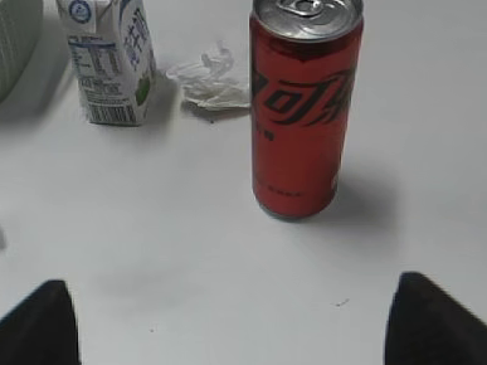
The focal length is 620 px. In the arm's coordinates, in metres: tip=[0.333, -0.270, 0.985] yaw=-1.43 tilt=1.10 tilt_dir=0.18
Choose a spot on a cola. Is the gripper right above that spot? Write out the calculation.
Cola: at (305, 95)
Where the gripper would land: below the picture
Offset right in the picture ≈ 0.031 m
Offset up in the picture ≈ 0.179 m
Picture right, in the arm's axes = (cos(yaw), sin(yaw)) = (cos(-1.43), sin(-1.43)) = (0.140, -0.990)
Picture up, in the arm's axes = (-sin(yaw), cos(yaw)) = (0.990, 0.140)
Move = offset right × picture right + offset up × picture up = 0.031 × (0.140, -0.990) + 0.179 × (0.990, 0.140) = (0.182, -0.006) m
Goal = tip + move = (0.333, -0.270) + (0.182, -0.006) = (0.515, -0.276) m
Distance to move = √(0.182² + (-0.006)²) = 0.182 m
Lined up (within 0.02 m)? 0.182 ≥ 0.02, so no
